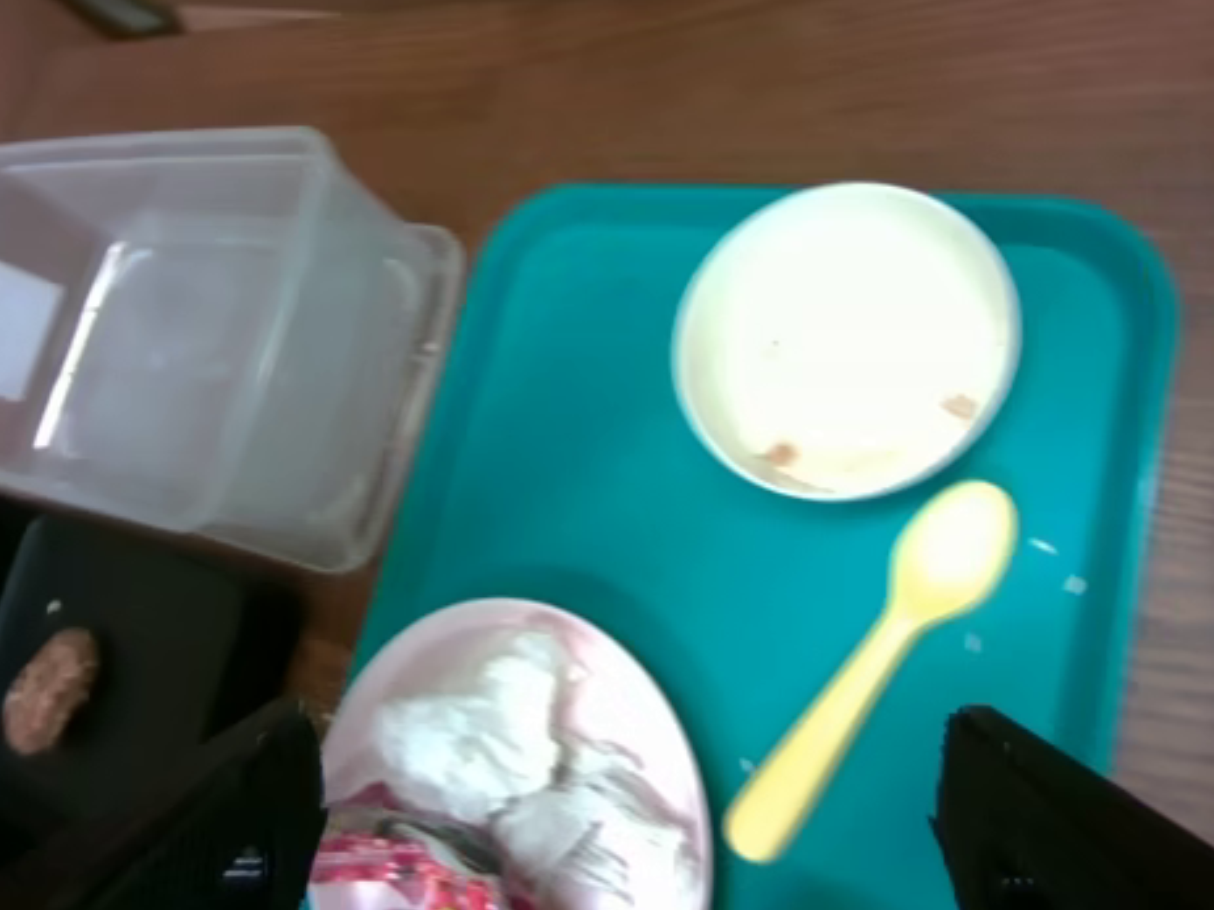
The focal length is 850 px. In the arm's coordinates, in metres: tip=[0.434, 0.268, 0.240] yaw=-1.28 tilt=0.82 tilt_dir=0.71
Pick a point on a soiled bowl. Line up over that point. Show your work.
Soiled bowl: at (848, 336)
Spot straight below the gripper: (898, 717)
Offset right in the image ≈ -0.005 m
Offset up in the image ≈ 0.144 m
Image right, in the arm's axes = (cos(yaw), sin(yaw)) = (cos(-1.28), sin(-1.28)) = (0.287, -0.958)
Image up, in the arm's axes = (-sin(yaw), cos(yaw)) = (0.958, 0.287)
Move = offset right × image right + offset up × image up = -0.005 × (0.287, -0.958) + 0.144 × (0.958, 0.287) = (0.137, 0.046) m
Target = tip + move = (0.434, 0.268) + (0.137, 0.046) = (0.571, 0.314) m
Distance to move = √(0.137² + 0.046²) = 0.145 m
Lined up before the move (within 0.02 m)? 0.145 ≥ 0.02, so no
